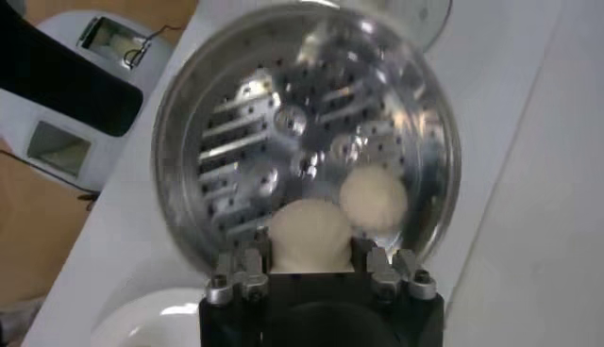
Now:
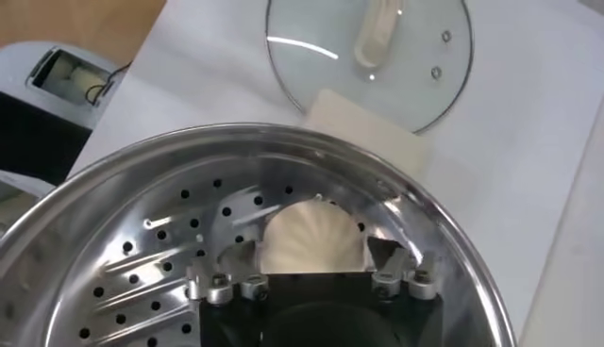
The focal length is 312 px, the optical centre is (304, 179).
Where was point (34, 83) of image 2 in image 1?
[83, 46]
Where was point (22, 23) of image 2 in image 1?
out of view
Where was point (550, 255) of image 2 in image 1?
[512, 147]
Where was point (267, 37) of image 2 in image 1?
out of view
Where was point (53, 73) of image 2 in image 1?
[96, 38]
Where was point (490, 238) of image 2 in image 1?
[466, 134]
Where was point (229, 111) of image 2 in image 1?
hidden
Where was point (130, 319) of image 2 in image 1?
[231, 140]
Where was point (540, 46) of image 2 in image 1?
out of view
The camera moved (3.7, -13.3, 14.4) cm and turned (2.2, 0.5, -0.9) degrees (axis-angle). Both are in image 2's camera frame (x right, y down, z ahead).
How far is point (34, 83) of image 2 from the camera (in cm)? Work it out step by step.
In image 1: (83, 46)
Lens distortion: small
With the camera's turn undone = (83, 46) rotated by (-2.2, -0.5, 0.9) degrees = (84, 56)
Disparity in x = 84 - 34 = 50 px
Pixels from centre = 84 - 304 = -220 px
Depth = (focal length * move right - pixels from centre * move ahead) / disparity = (312 * 3.7 - (-220) * 14.4) / 50 = (1154.4 - (-3168)) / 50 = 4322.4 / 50 = 86.4 cm
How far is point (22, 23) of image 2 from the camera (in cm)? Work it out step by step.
In image 1: out of view, so can't triangulate
Depth ≈ 101.5 cm
